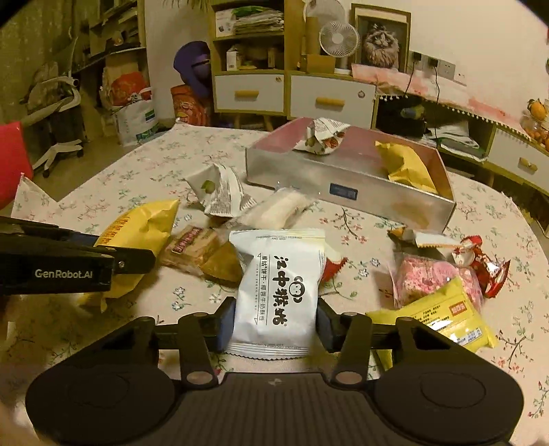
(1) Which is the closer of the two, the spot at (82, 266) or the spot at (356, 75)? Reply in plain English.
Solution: From the camera's viewpoint, the closer of the spot at (82, 266) and the spot at (356, 75) is the spot at (82, 266).
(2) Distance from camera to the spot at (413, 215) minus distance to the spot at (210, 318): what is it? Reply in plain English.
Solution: From the viewpoint, the spot at (413, 215) is farther than the spot at (210, 318) by approximately 14.2 cm.
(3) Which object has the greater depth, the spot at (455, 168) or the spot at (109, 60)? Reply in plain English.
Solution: From the camera's viewpoint, the farther of the spot at (455, 168) and the spot at (109, 60) is the spot at (109, 60).
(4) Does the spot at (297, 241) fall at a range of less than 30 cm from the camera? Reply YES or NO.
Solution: YES
